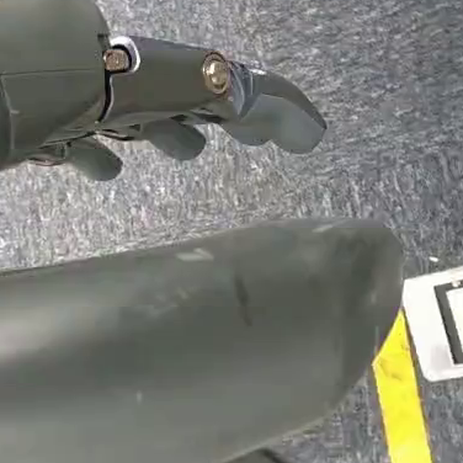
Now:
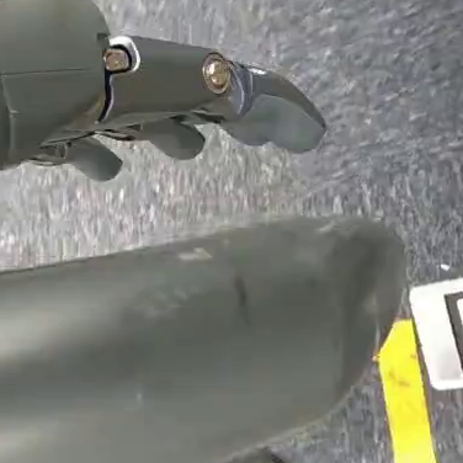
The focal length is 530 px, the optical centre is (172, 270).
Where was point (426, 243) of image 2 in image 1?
[415, 235]
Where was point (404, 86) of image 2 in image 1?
[390, 83]
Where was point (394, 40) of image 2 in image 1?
[378, 38]
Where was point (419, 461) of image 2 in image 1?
[413, 454]
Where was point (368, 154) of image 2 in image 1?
[356, 150]
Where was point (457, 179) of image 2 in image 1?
[444, 172]
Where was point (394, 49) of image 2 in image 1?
[379, 47]
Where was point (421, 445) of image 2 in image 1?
[415, 437]
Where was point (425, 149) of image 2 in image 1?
[411, 144]
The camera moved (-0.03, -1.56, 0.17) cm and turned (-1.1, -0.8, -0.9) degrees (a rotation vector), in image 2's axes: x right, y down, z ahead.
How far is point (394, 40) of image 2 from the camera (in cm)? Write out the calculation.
Same point in image 1: (378, 38)
Lens distortion: small
Without the rotation = (378, 38) rotated by (1.1, 0.8, 0.9) degrees = (392, 28)
Disparity in y = 28 - 40 = -12 px
Pixels from centre = 28 - 270 = -242 px
Depth = (focal length * move down - pixels from centre * move ahead) / disparity = (530 * (-1.56) - (-242) * 0.17) / (-12) = (-826.8 - (-41.14)) / (-12) = -785.66 / (-12) = 65.5 cm
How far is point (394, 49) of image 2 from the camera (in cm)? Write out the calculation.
Same point in image 1: (379, 47)
Lens distortion: small
Without the rotation = (379, 47) rotated by (1.1, 0.8, 0.9) degrees = (393, 37)
Disparity in y = 37 - 49 = -12 px
Pixels from centre = 37 - 270 = -233 px
Depth = (focal length * move down - pixels from centre * move ahead) / disparity = (530 * (-1.56) - (-233) * 0.17) / (-12) = (-826.8 - (-39.61)) / (-12) = -787.19 / (-12) = 65.6 cm
